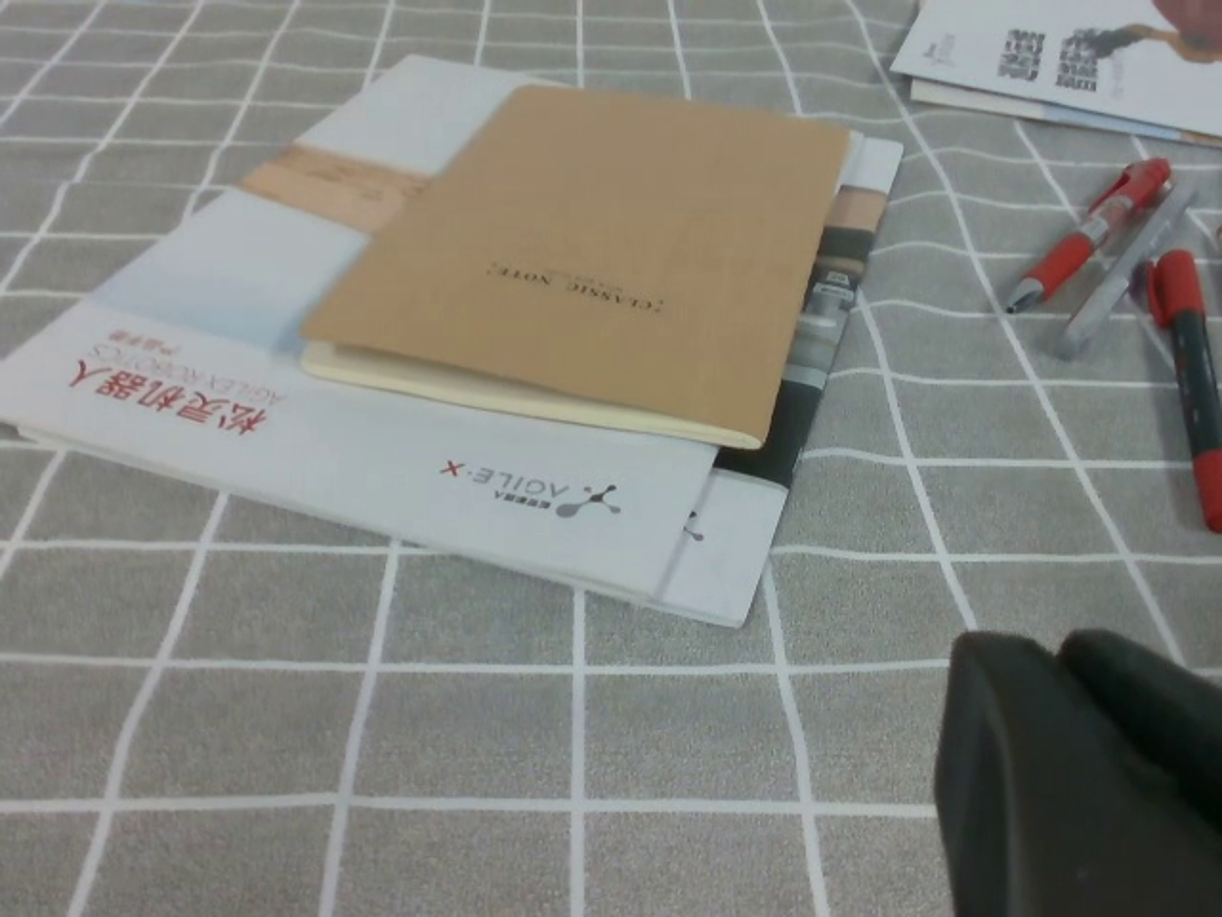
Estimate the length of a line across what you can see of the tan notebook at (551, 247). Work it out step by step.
Physical span: about 14.3 cm
Opposite edges: (390, 223), (805, 287)
Apparent span = sqrt((805 - 390)^2 + (287 - 223)^2) = 420 px
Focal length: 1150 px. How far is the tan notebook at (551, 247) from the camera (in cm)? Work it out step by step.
Distance = focal length * physical span / apparent span = 1150 * 14.3 / 420 = 39.2 cm
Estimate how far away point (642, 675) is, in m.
0.27
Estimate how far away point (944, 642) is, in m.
0.28
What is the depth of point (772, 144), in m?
0.46
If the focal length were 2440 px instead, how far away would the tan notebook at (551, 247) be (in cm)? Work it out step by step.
Distance = focal length * physical span / apparent span = 2440 * 14.3 / 420 = 83.1 cm
